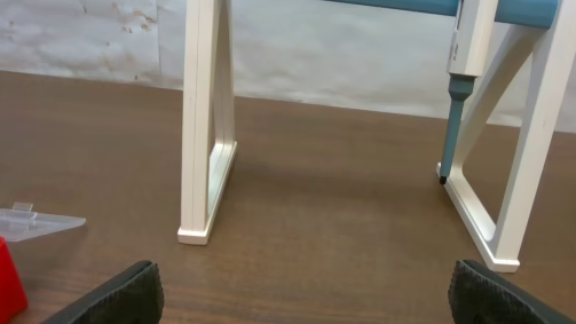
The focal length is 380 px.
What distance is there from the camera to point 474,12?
0.25 m

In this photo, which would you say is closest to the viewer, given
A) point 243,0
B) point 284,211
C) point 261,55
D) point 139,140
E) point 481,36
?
point 481,36

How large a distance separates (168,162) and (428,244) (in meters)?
0.30

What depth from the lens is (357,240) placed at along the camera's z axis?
36.6cm

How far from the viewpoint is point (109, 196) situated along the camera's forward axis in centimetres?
39.3

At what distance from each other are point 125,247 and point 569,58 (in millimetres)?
396

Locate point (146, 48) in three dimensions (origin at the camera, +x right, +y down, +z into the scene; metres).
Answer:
(-0.228, -0.183, 0.608)

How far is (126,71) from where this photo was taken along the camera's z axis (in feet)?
2.06

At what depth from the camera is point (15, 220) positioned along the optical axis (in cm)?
34.6

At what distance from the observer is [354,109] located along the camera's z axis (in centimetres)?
63.9

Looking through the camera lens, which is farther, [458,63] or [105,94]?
[105,94]

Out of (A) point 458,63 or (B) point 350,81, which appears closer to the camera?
(A) point 458,63

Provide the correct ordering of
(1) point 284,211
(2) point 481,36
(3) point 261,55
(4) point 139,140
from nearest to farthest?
(2) point 481,36
(1) point 284,211
(4) point 139,140
(3) point 261,55

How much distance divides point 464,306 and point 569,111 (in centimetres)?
71.3

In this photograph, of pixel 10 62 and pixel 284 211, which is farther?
pixel 10 62

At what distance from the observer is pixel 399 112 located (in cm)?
64.0

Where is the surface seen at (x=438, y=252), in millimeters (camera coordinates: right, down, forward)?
(146, 88, 361)

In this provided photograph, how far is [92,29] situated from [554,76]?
2.043 ft

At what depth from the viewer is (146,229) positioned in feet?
1.17

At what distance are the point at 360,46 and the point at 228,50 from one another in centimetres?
29.2

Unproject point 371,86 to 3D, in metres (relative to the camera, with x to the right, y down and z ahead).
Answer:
(0.141, -0.127, 0.621)

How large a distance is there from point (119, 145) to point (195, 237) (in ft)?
0.67

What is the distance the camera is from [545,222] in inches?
16.33
